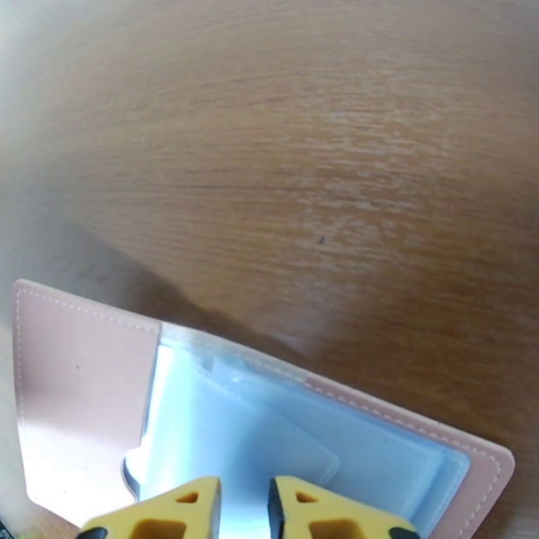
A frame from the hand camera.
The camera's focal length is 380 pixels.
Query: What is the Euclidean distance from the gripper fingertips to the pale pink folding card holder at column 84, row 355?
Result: Right now, the pale pink folding card holder at column 84, row 355 is 66 millimetres from the gripper tips.
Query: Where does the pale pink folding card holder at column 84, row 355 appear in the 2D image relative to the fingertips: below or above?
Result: In the 2D image, the pale pink folding card holder at column 84, row 355 is above the fingertips.
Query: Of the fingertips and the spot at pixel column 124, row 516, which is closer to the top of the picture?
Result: The fingertips are closer to the top edge than the spot at pixel column 124, row 516.
